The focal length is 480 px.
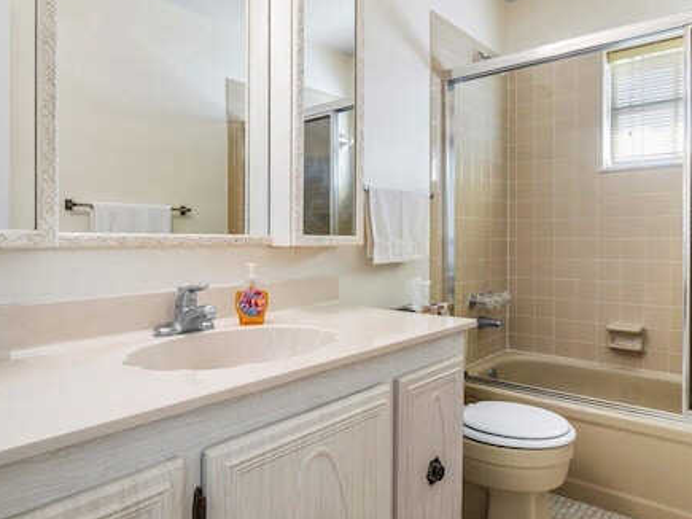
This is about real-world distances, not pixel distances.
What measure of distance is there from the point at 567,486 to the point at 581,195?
1.58m

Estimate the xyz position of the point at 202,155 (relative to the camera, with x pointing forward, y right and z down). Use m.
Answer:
(1.46, -0.42, -0.31)

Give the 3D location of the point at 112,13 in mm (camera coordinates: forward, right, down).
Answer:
(1249, -583, -622)

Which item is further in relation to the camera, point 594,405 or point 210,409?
point 594,405

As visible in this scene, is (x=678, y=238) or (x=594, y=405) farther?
(x=678, y=238)

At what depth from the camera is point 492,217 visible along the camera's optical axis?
2855 millimetres

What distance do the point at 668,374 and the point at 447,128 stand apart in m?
1.72

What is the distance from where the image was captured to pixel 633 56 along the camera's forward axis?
2.52 metres

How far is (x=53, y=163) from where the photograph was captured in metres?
1.13

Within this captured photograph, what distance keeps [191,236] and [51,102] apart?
1.48ft

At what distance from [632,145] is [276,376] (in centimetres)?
254

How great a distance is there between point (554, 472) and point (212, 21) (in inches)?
70.8

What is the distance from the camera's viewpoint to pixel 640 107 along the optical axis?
2528 mm

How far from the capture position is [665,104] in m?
2.44

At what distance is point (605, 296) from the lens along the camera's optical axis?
2.64m

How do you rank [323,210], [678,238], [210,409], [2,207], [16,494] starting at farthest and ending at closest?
1. [678,238]
2. [323,210]
3. [2,207]
4. [210,409]
5. [16,494]

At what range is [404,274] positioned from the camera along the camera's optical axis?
7.05 feet

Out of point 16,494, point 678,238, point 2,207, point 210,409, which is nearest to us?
point 16,494

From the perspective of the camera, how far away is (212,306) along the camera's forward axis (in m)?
1.40

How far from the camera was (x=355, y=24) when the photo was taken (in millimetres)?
1733

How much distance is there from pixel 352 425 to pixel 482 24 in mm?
2458

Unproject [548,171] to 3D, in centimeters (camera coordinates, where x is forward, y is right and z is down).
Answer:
(283, 124, -54)
